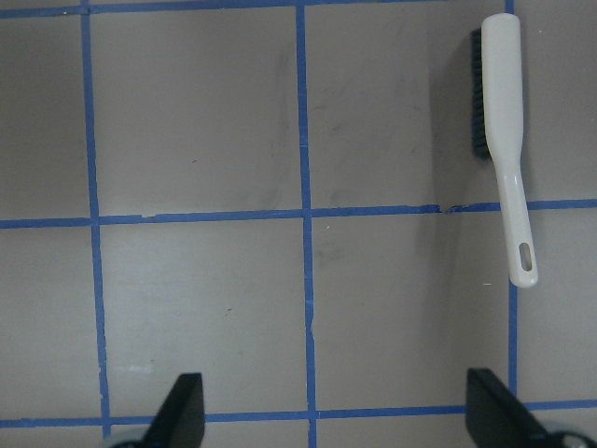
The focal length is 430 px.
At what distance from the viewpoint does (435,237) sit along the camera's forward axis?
49.9 cm

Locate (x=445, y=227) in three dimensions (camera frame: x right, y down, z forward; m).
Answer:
(0.163, 0.007, 0.498)

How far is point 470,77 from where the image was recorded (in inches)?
19.21

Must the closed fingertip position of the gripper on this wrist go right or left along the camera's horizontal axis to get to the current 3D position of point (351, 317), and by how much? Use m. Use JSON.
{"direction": "right", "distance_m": 0.044}

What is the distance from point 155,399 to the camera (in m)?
0.510

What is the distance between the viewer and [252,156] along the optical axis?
1.619 ft

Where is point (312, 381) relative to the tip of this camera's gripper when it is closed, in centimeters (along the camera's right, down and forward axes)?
(-0.2, 12.9, 34.9)

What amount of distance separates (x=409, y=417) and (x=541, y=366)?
0.548ft

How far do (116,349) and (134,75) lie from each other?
1.044 ft

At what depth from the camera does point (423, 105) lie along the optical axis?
49.0cm

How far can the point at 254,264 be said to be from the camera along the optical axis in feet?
1.643

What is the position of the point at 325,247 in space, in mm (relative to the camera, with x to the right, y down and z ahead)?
(24, 31, 500)

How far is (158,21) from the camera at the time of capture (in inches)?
19.03

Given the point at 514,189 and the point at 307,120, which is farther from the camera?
the point at 307,120

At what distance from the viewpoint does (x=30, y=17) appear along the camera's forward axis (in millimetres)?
482

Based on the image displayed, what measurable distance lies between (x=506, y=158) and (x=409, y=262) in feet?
0.501

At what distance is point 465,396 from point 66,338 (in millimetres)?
475

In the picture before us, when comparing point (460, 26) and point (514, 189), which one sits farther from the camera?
point (460, 26)

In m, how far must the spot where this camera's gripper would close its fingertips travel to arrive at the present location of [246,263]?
0.350

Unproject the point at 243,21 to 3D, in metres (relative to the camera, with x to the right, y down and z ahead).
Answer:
(-0.068, -0.224, 0.484)

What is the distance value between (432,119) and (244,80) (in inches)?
8.55

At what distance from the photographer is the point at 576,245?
0.499 m

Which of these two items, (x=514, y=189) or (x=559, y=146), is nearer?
(x=514, y=189)

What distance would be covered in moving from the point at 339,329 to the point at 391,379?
0.282 feet

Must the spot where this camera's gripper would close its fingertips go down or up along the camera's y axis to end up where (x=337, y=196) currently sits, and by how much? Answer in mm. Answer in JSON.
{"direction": "up", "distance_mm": 88}
